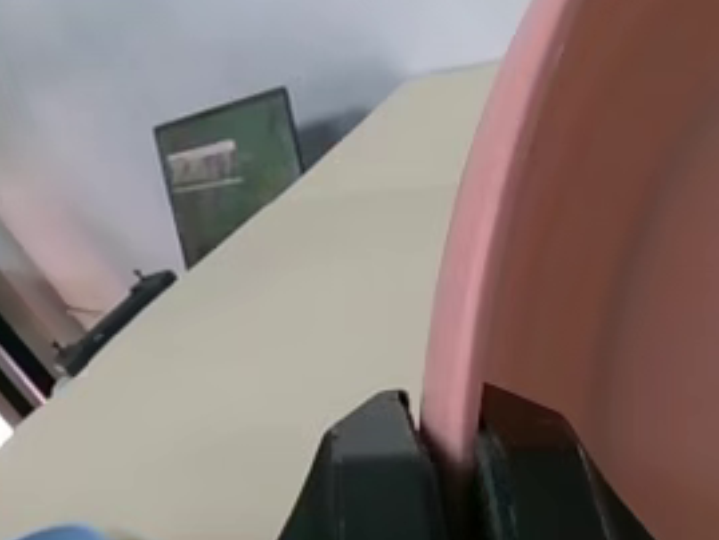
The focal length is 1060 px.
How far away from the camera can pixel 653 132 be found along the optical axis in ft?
0.406

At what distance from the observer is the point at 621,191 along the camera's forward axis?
0.398ft

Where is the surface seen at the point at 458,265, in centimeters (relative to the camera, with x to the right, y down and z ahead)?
(0.8, 0.0, 8.3)

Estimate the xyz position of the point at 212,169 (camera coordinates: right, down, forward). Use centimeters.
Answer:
(-15.5, -10.5, 112.1)

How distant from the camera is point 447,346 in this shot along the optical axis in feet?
0.269

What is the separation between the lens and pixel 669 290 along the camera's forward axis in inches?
5.07

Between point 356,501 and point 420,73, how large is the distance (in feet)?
2.847

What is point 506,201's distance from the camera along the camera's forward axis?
8.2cm

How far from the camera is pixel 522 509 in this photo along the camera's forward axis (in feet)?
0.236

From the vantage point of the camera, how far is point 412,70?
921 mm

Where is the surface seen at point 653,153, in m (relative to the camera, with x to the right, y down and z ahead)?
(0.034, -0.013, 0.125)

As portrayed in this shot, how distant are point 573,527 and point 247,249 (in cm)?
73.1

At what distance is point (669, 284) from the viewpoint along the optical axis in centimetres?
12.9

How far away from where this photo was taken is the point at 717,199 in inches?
5.25
